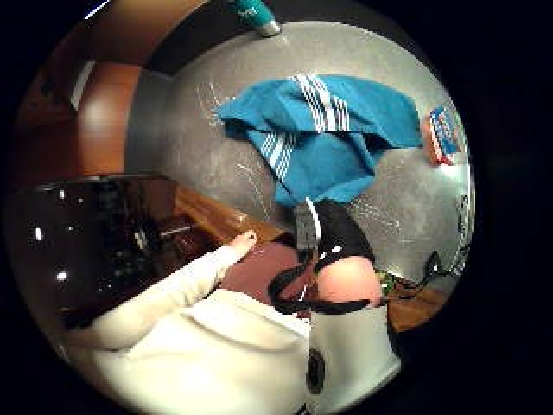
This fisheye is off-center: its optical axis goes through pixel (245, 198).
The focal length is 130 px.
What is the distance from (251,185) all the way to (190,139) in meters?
0.326

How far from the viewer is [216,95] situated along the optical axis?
369 mm

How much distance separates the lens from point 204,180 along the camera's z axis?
17.68 inches

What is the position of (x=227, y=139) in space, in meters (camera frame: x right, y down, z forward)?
(-0.052, -0.171, 0.366)

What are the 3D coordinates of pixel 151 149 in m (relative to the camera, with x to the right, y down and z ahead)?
(-0.554, -0.288, 0.657)

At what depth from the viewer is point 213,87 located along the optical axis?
0.373 metres

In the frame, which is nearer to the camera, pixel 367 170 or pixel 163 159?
pixel 367 170

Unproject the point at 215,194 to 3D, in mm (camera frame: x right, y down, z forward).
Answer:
(-97, -13, 426)

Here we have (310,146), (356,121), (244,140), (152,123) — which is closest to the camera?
(356,121)

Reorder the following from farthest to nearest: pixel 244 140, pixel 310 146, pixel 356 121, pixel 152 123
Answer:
1. pixel 152 123
2. pixel 244 140
3. pixel 310 146
4. pixel 356 121

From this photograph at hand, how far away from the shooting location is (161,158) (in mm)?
643

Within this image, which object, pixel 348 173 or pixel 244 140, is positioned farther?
pixel 244 140

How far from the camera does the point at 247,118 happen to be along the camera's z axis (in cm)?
27.1

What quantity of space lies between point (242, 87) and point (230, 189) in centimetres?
30.1

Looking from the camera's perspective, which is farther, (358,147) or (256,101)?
(256,101)

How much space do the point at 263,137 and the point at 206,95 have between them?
31.5cm

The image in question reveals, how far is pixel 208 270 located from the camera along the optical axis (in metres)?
0.352

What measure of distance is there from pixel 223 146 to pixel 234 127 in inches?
2.50

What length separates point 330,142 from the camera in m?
0.200

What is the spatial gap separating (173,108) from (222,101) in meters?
0.366

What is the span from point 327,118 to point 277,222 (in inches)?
9.51

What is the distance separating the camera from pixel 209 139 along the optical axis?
1.338 feet

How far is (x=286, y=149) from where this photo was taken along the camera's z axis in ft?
0.854
